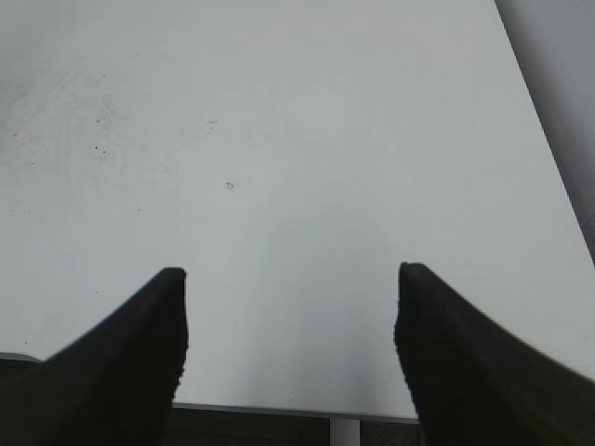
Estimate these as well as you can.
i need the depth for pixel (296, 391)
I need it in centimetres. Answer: Around 30.9cm.
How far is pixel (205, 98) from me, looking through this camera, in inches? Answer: I'd say 18.6in.
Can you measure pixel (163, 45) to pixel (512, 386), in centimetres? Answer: Close to 52.5cm.
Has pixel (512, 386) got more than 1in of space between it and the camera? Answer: yep
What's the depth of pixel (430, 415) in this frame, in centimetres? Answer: Somewhere near 9.9cm.
